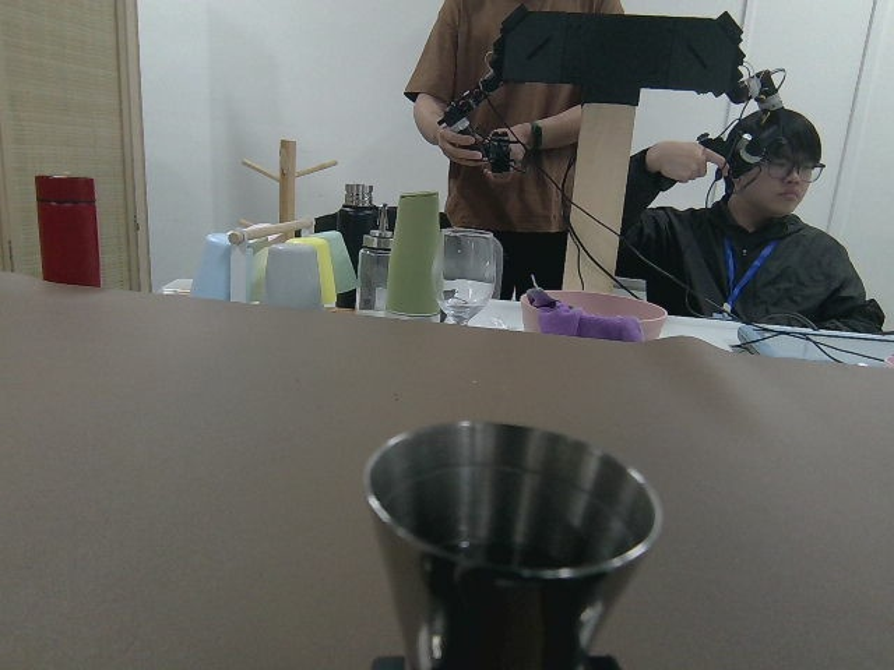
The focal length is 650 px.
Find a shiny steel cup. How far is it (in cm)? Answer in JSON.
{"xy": [513, 529], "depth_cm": 13.1}
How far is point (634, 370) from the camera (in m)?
0.578
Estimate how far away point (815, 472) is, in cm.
39.7
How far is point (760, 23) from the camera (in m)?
2.291
